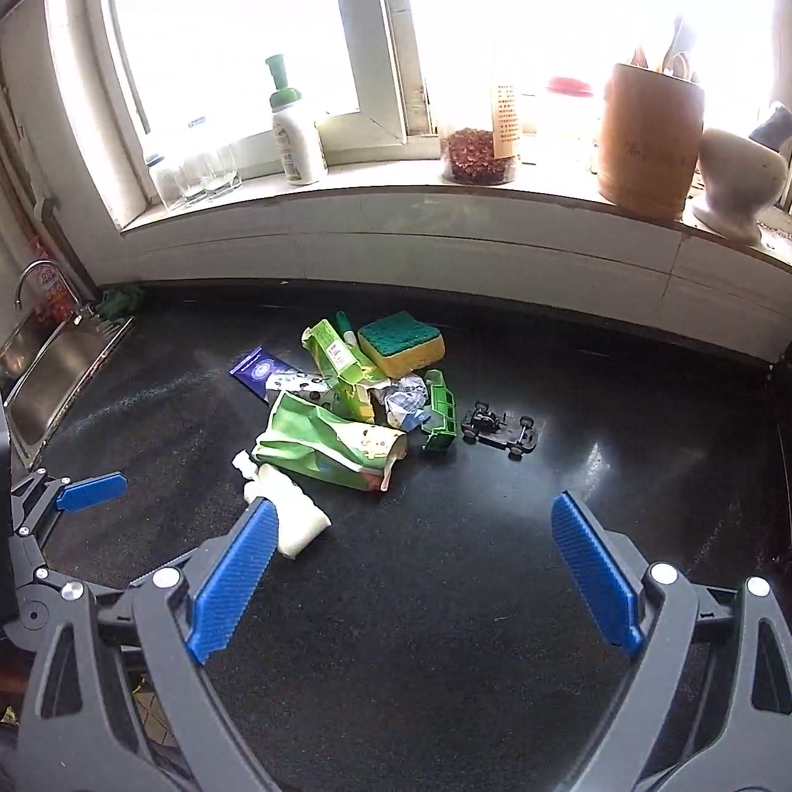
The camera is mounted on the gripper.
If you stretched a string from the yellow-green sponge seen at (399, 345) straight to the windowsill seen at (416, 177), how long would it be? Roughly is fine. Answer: They're about 181 mm apart.
